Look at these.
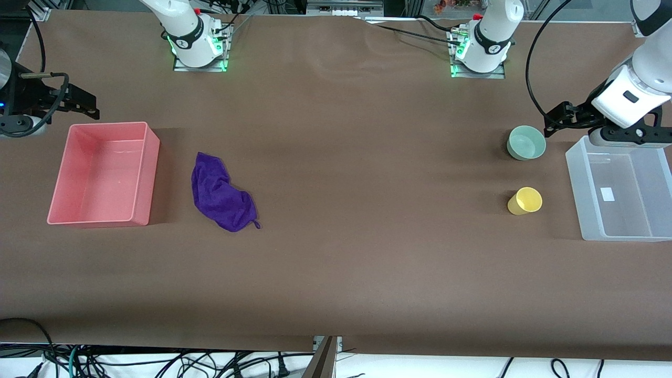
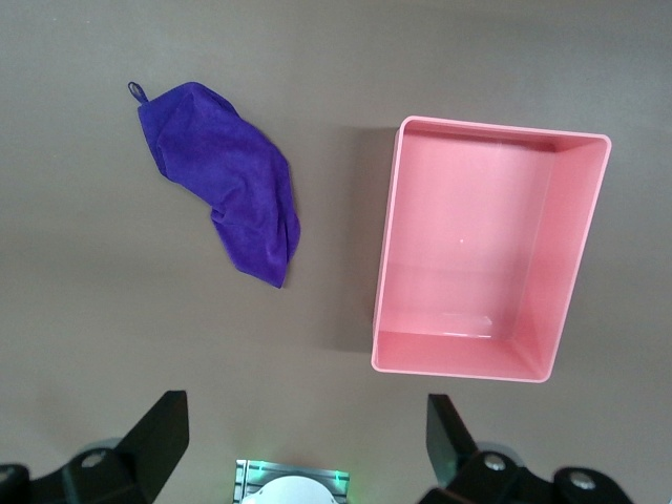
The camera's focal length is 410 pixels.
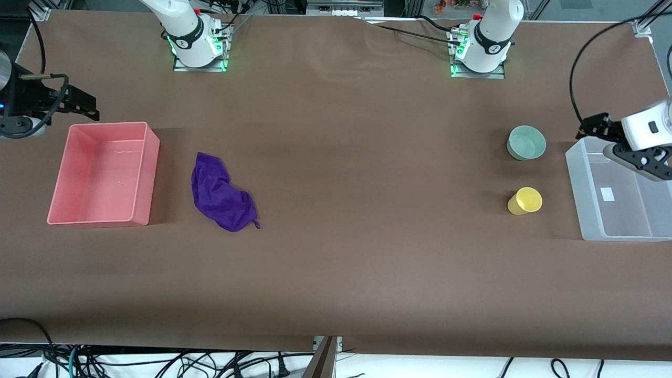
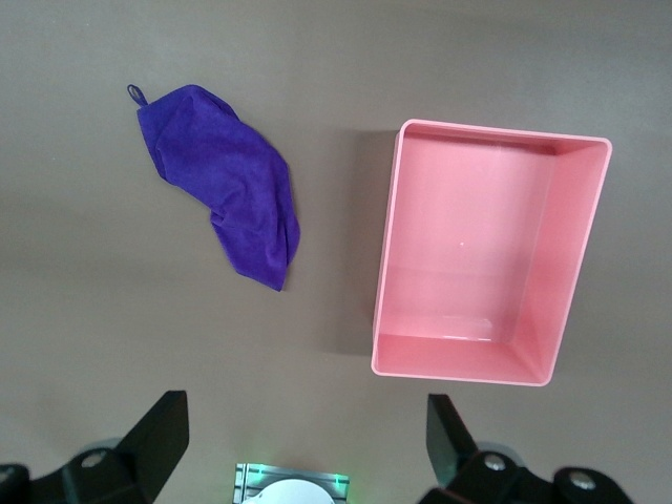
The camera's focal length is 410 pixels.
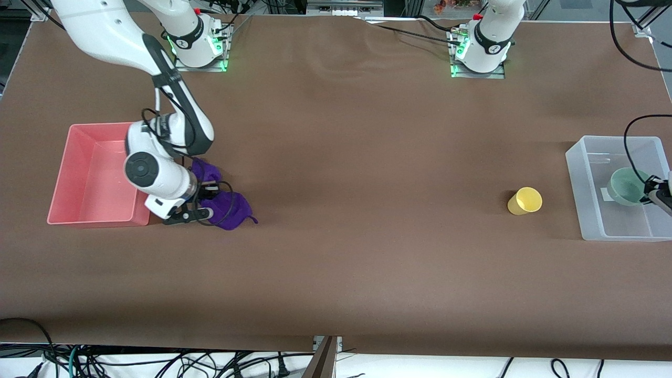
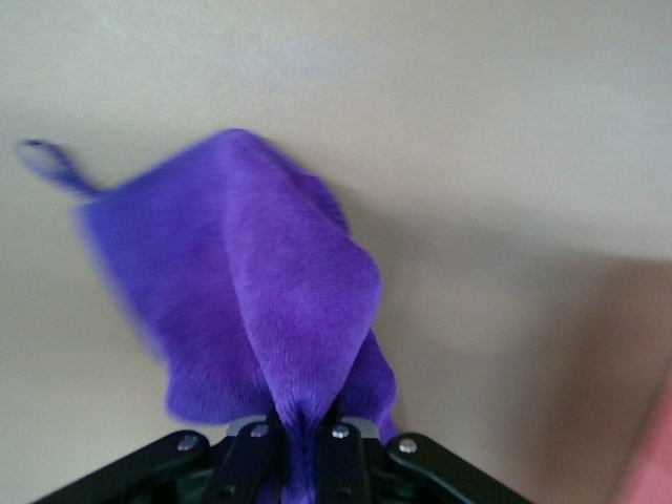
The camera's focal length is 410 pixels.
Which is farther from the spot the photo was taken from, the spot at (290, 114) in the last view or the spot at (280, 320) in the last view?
the spot at (290, 114) in the last view

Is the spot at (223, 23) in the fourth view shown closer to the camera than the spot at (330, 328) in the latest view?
no

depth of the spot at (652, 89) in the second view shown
20.9 inches

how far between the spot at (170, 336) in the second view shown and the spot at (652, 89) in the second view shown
30.2 inches

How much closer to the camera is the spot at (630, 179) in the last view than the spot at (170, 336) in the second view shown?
17.1 inches

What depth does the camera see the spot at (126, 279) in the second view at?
23.9 inches

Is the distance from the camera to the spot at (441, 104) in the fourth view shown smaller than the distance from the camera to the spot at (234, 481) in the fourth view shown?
yes

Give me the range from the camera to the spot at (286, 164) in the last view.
7.6 inches

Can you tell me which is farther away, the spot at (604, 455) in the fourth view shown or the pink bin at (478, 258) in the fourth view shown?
the spot at (604, 455) in the fourth view shown

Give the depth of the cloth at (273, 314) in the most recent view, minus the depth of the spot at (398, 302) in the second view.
-18.7 inches

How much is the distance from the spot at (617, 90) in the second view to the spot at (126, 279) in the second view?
29.0 inches

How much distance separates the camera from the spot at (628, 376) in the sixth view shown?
9.0 inches

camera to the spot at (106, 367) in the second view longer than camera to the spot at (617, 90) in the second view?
yes

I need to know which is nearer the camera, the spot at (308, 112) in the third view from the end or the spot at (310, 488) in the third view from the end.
the spot at (308, 112) in the third view from the end

